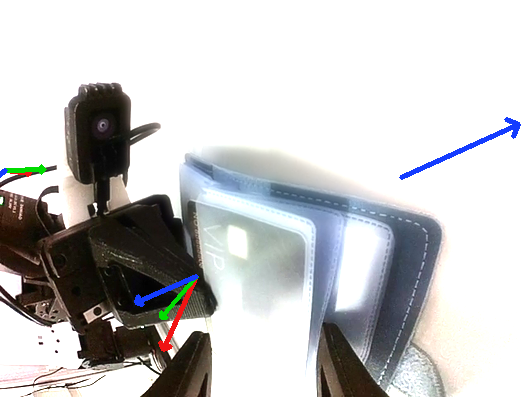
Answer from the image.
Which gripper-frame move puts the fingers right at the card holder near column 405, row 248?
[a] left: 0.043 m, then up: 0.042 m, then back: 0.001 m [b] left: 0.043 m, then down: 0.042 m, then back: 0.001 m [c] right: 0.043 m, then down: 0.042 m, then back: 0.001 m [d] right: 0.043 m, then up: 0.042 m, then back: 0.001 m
d
